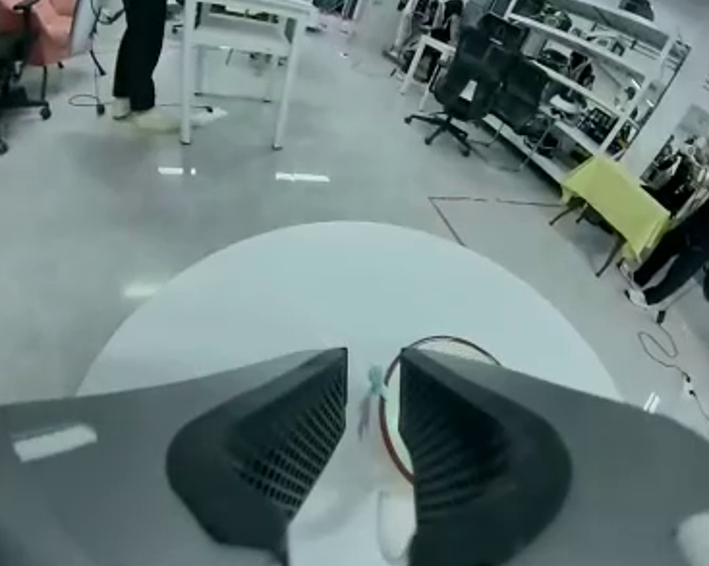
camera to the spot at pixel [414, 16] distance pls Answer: 3.67 meters
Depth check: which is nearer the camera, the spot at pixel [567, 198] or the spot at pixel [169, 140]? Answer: The spot at pixel [169, 140]
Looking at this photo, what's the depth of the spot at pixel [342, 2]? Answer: 4.08 meters
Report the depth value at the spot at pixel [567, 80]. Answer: 2.02 meters
